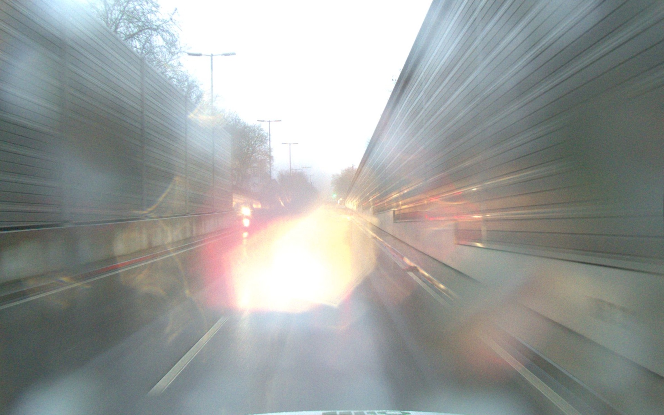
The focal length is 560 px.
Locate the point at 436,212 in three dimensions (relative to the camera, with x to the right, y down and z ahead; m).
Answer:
(2.59, 0.21, 14.60)

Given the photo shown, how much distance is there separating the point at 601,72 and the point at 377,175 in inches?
1104

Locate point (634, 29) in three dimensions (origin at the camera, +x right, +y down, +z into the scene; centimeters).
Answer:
(267, -149, 501)

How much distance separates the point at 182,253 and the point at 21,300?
843 cm

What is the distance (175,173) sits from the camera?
20087 mm

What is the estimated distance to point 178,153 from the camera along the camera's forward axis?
20.6m

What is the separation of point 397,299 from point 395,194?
49.0 ft

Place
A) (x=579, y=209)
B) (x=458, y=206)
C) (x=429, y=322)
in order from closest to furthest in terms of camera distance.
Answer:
(x=579, y=209)
(x=429, y=322)
(x=458, y=206)

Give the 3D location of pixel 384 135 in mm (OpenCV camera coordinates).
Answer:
(2415, -3396, 28753)

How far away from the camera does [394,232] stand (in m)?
24.5

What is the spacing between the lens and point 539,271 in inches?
289

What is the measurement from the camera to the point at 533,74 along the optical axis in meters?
7.52

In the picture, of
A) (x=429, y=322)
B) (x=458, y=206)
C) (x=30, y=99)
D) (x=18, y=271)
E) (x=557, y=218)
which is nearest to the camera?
(x=557, y=218)

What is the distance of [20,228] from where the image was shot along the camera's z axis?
32.9 ft

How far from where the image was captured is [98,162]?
13.4 metres

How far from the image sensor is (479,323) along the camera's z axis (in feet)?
24.4

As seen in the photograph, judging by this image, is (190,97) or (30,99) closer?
(30,99)

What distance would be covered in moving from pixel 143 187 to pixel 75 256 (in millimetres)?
5027

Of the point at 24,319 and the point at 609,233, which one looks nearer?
the point at 609,233

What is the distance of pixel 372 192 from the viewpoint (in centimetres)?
3696

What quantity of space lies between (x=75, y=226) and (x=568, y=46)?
10.3 m

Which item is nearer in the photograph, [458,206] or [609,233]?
[609,233]

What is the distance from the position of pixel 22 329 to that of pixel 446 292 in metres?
7.40
